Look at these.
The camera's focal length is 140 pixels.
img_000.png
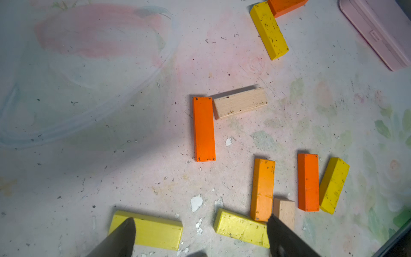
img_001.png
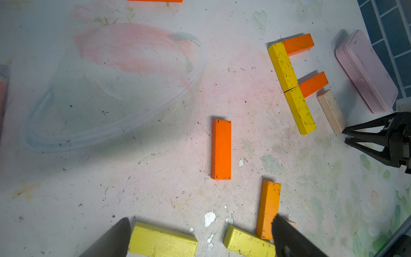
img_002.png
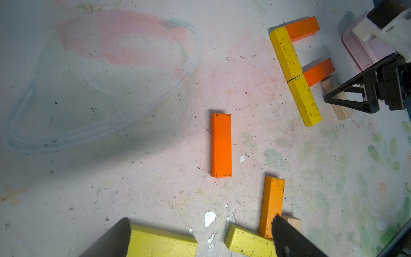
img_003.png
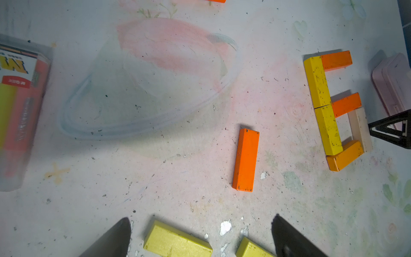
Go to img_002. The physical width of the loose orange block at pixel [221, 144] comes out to 31 millimetres.
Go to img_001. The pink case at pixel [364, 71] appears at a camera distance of 338 millimetres.
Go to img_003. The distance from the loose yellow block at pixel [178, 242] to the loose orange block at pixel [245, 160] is 140 millimetres.
